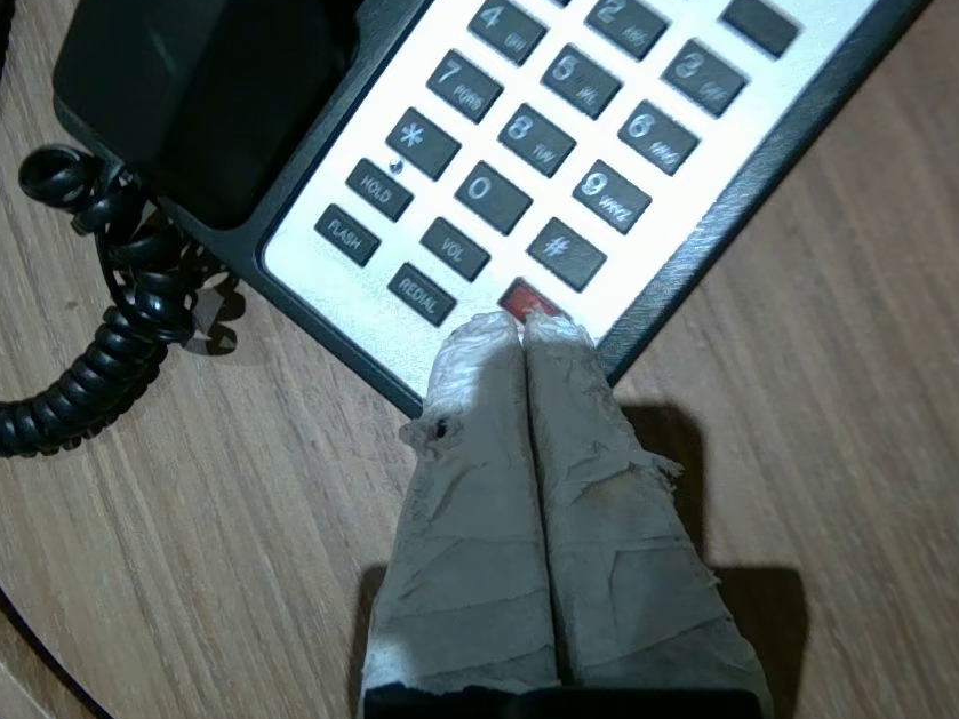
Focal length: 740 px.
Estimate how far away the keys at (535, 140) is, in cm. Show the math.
Real size: about 1.4 cm
Edge pixels: (510, 121), (563, 160)
Size in the image = sqrt((563 - 510)^2 + (160 - 121)^2) = 66 px
Distance = focal length * real size / size in the image = 740 * 1.4 / 66 = 15.7 cm
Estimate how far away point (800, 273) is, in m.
0.191
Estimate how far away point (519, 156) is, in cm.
15.9
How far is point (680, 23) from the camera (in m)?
0.152
